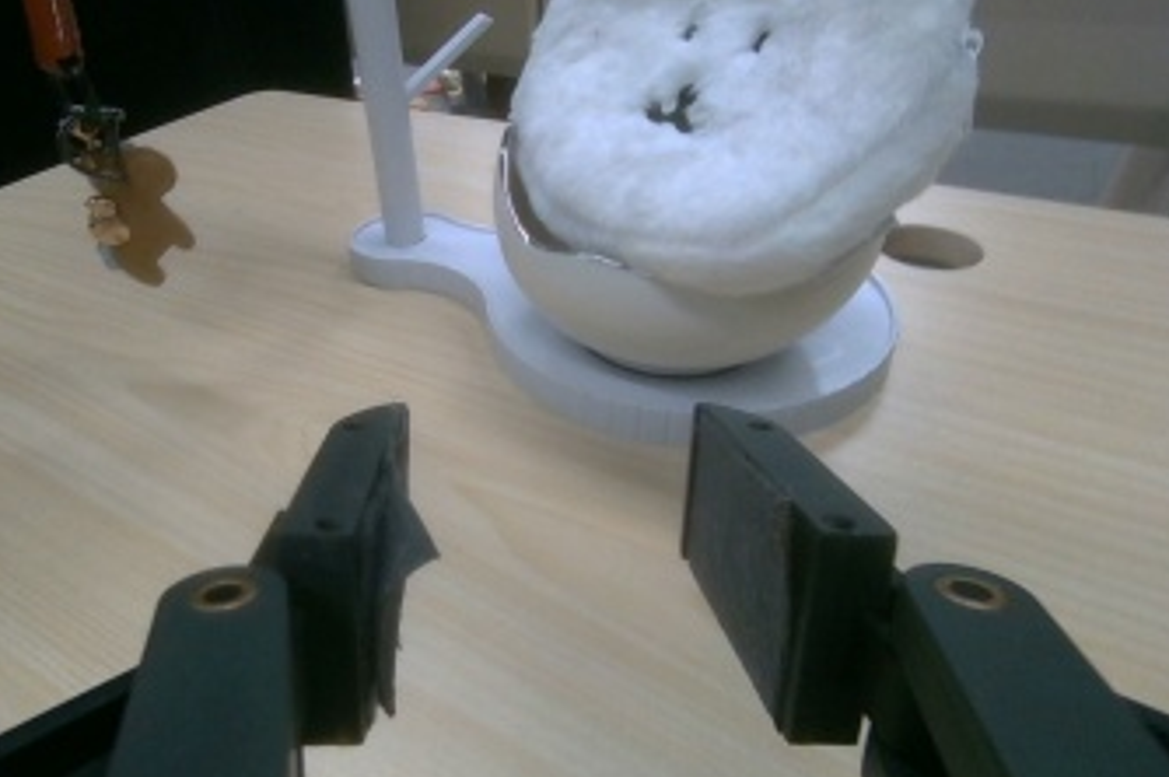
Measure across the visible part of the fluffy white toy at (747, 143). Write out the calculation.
Physical span ~ 13.0 cm
Opposite edges: (519, 143), (957, 143)
Apparent span = 957 - 519 = 438 px
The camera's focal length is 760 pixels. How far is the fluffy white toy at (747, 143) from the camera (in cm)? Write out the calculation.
Distance from the camera = focal length * physical span / apparent span = 760 * 13.0 / 438 = 22.6 cm
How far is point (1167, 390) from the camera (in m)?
0.278
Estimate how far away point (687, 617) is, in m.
0.213
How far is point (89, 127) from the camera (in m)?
0.261
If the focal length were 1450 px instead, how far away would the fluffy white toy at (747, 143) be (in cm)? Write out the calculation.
Distance from the camera = focal length * physical span / apparent span = 1450 * 13.0 / 438 = 43.0 cm
